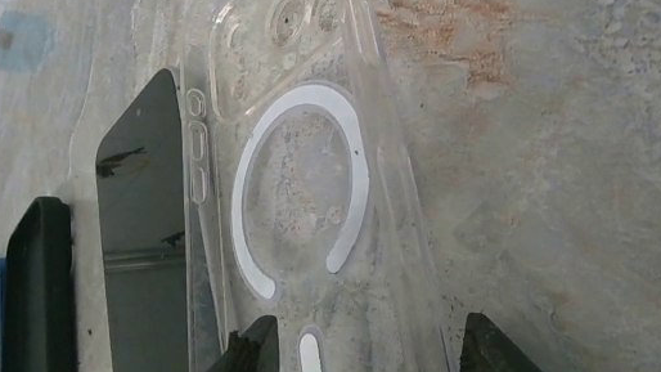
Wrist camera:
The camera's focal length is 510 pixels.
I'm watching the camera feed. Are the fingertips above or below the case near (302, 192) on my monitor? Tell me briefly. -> In the 2D image, the fingertips are below the case near (302, 192).
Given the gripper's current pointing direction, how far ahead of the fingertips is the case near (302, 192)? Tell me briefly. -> Something like 4.9 cm.
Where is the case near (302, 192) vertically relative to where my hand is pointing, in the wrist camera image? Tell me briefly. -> Roughly 0.4 cm up.
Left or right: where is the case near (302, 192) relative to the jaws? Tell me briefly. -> Confirmed: left.
